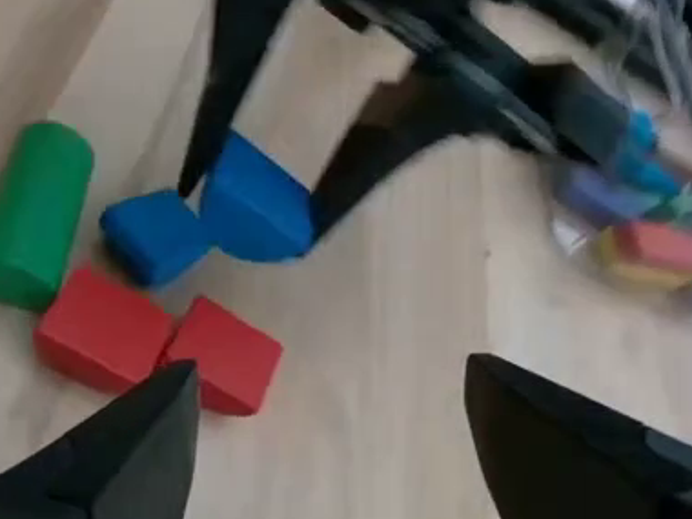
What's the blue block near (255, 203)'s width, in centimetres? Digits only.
3.9
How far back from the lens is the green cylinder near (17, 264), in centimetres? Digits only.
18.2
